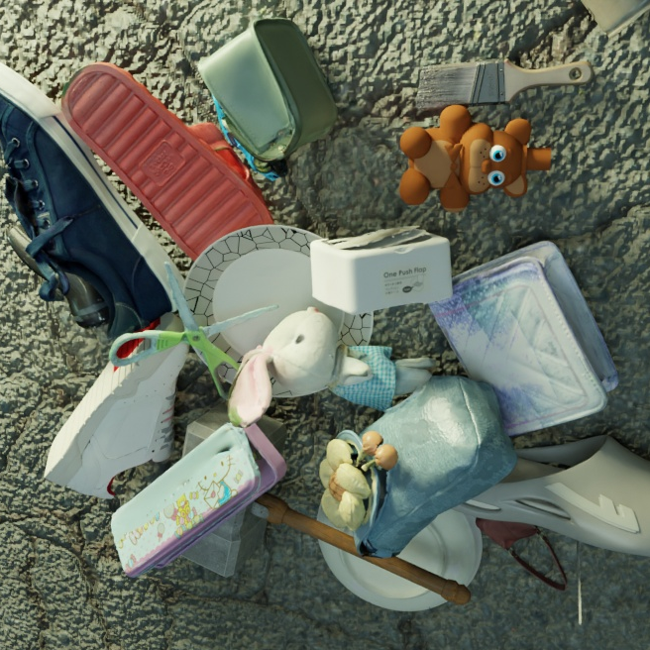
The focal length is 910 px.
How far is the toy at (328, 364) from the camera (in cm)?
86.2
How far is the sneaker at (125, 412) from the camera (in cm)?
97.5
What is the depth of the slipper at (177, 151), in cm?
86.4
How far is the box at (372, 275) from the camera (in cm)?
80.8
